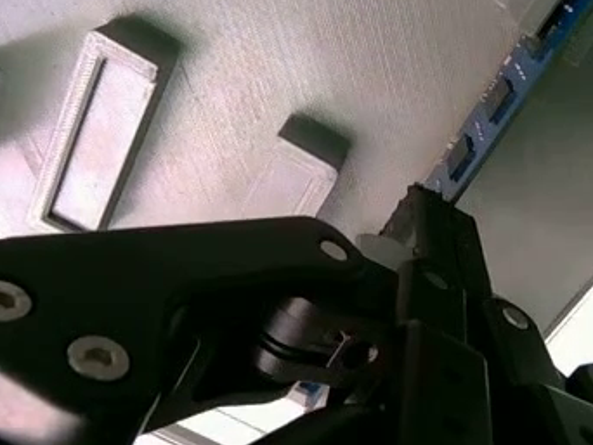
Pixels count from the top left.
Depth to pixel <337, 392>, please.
11.0 centimetres
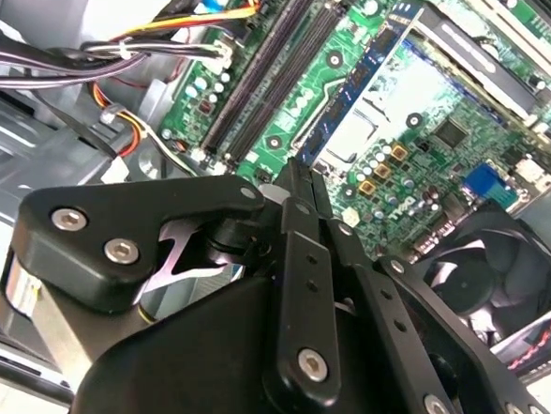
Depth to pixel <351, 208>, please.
31.9 centimetres
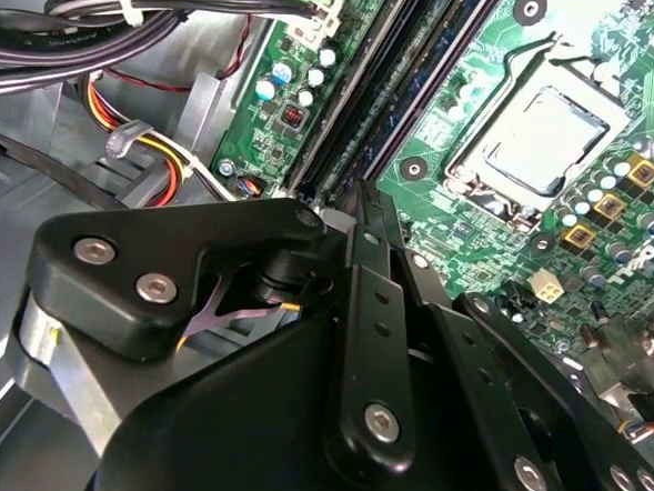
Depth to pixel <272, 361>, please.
7.6 centimetres
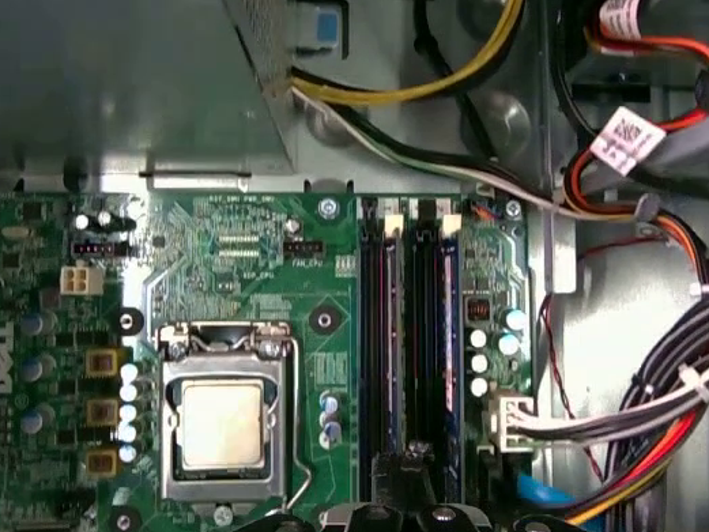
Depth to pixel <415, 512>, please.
11.4 centimetres
